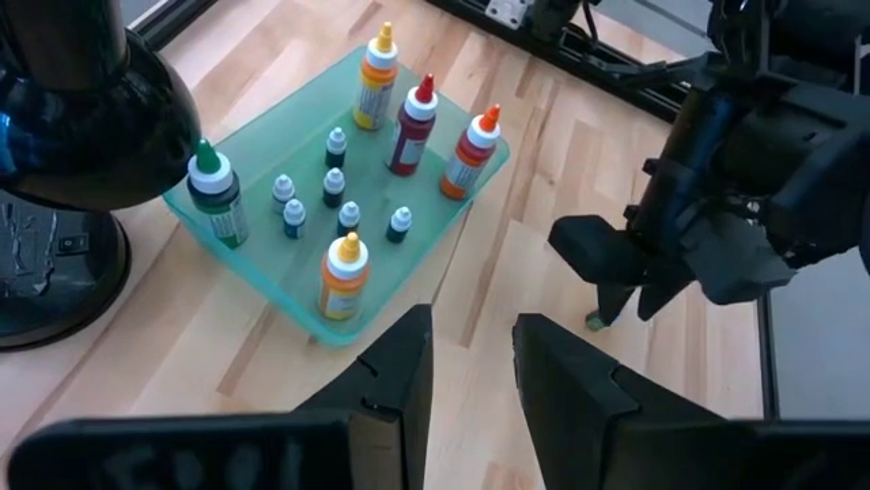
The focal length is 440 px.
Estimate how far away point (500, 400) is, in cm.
38.4
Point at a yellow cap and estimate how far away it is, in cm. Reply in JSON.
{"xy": [348, 249], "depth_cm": 29.2}
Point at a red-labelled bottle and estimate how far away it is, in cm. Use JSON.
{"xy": [415, 120], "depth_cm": 39.4}
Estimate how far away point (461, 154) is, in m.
0.41
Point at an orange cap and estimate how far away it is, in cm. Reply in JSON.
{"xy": [491, 117], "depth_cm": 37.9}
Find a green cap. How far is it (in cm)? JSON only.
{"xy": [207, 155], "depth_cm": 29.1}
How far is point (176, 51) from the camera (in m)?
0.45
